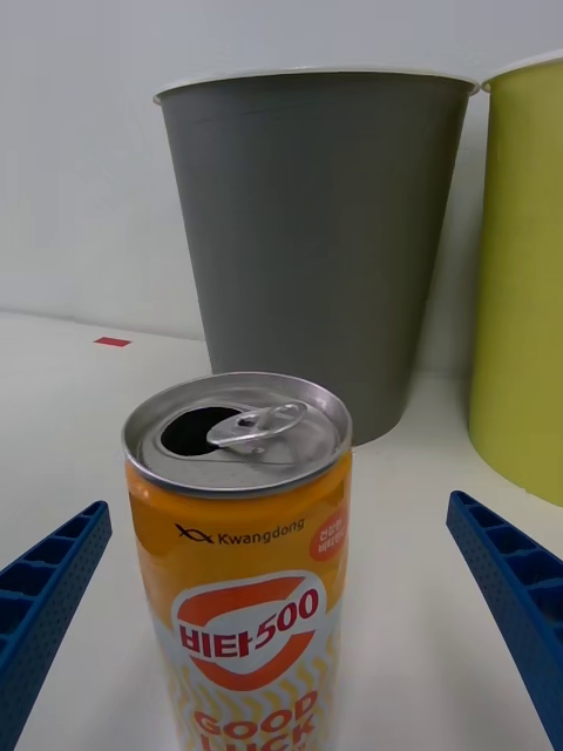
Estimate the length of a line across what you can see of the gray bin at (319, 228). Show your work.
Physical span ≈ 16.7 cm
Opposite edges: (183, 211), (432, 265)
Span in pixels = √((432 - 183)² + (265 - 211)²) = 255 px
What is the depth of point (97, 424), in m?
0.368
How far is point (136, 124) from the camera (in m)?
0.469
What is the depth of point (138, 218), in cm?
51.3
